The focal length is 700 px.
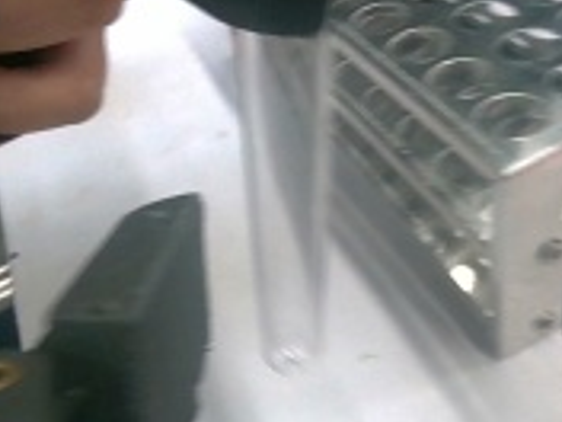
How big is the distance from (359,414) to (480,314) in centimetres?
4.8

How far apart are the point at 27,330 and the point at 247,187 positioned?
0.10 m

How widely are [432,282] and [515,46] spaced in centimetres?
8.3

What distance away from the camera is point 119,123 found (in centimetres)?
35.7

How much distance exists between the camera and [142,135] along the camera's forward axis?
0.34 m

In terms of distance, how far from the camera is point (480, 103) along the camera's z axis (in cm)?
18.1

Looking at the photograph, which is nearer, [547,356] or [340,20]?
[547,356]

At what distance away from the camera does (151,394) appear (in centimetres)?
8.0

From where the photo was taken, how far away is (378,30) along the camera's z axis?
220mm

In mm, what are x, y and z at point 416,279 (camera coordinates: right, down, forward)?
(48, 24, 238)

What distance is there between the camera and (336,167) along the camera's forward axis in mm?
291

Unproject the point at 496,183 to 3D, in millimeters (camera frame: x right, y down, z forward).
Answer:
(52, -6, 164)

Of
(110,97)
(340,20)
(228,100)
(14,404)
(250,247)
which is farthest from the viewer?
(110,97)

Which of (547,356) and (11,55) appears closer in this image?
(11,55)

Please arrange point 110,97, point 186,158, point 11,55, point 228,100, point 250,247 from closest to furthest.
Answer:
point 11,55 < point 250,247 < point 186,158 < point 228,100 < point 110,97

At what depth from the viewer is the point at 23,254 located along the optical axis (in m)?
0.30

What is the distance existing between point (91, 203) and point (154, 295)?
242 millimetres

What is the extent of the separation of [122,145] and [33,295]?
9.2cm

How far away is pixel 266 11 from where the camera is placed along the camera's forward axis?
0.274 ft

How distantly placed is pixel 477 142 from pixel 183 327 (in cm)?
10.5

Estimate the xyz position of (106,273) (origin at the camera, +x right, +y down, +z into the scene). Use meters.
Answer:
(-0.021, 0.008, 0.086)

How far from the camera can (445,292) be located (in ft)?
0.75

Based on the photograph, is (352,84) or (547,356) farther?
(352,84)
